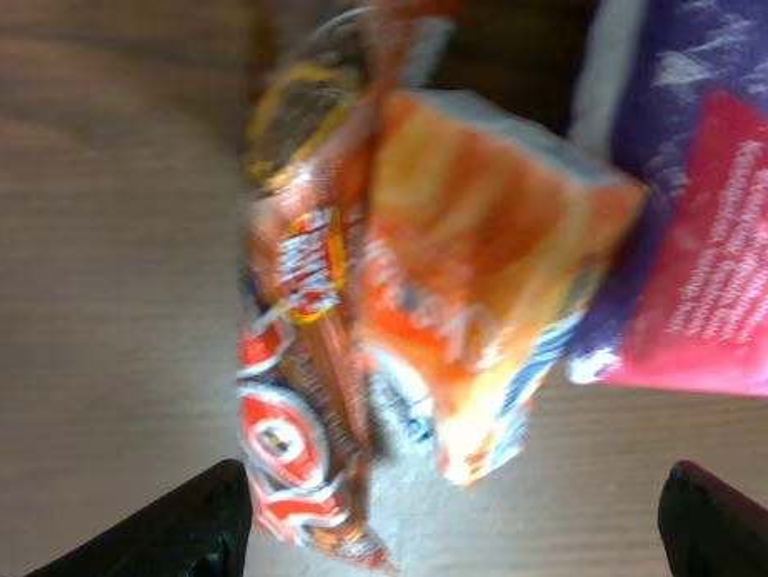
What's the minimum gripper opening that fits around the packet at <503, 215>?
1.8 in.
